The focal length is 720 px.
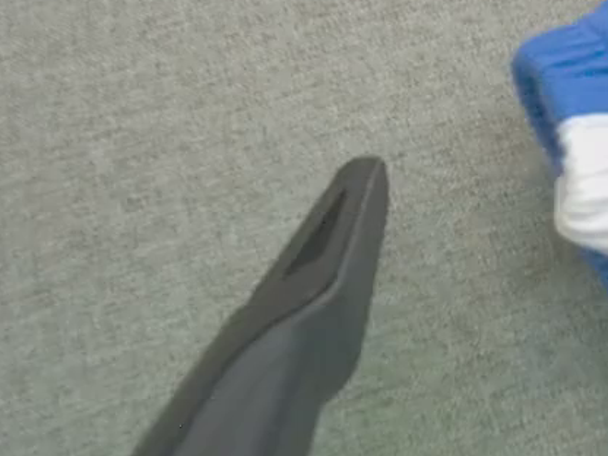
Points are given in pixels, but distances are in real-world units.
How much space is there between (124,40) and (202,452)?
0.371 feet

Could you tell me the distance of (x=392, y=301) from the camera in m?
0.14

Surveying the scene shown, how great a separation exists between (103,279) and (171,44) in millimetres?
50

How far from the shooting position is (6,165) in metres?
0.16

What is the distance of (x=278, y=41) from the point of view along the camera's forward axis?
15.5 cm

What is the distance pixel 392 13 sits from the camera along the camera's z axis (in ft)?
0.50

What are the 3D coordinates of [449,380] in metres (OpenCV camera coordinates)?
(0.026, 0.028, 0.132)

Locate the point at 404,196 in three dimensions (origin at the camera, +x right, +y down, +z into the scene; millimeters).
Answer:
(19, -6, 141)

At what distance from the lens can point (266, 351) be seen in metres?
0.08

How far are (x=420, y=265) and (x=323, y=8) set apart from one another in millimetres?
61

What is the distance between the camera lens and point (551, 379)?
5.05 inches

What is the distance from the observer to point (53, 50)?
165 millimetres

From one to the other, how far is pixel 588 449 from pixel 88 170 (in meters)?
0.11

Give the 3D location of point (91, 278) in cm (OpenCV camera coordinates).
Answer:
(-3.8, 0.8, 15.0)

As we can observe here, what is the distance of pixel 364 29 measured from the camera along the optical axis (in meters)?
0.15

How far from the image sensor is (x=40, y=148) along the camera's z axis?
0.520 ft
